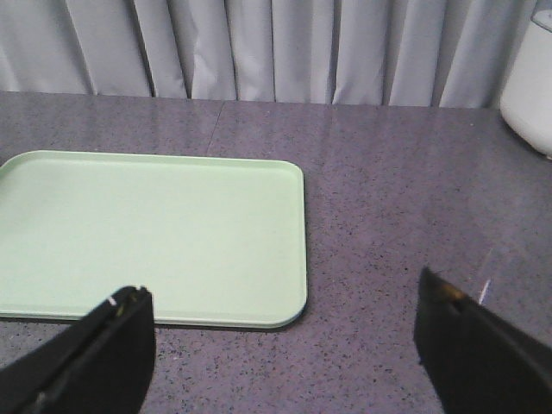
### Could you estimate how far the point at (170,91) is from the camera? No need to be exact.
about 74 cm

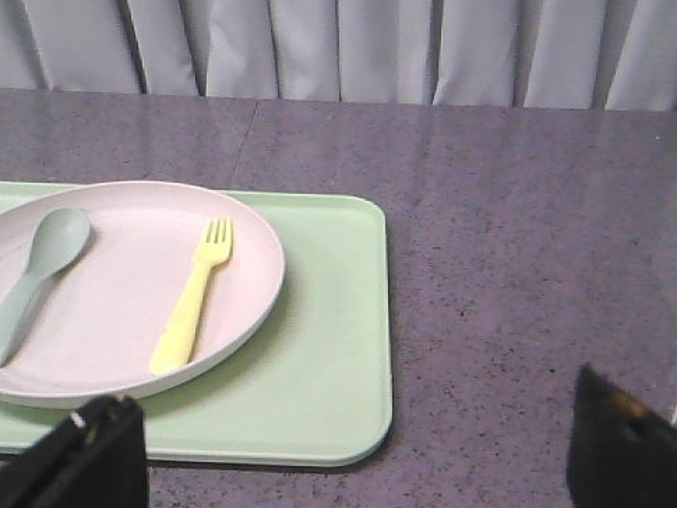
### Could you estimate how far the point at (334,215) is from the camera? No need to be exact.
about 55 cm

